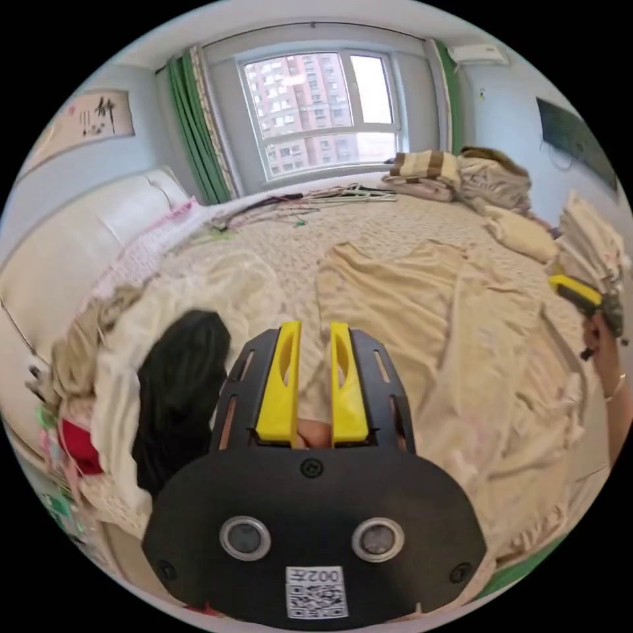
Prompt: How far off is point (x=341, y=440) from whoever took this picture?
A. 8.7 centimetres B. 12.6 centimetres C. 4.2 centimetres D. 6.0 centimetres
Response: D

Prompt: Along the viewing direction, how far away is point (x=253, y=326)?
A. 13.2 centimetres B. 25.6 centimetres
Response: B

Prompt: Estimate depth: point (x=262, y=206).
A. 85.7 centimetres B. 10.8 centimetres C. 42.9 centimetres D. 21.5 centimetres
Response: A

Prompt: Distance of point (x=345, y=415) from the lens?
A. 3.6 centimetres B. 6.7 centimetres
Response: B

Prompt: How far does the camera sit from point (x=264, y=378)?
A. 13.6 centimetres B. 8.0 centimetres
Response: B

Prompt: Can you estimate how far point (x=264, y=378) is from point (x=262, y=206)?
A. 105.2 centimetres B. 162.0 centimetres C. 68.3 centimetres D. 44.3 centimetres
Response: A

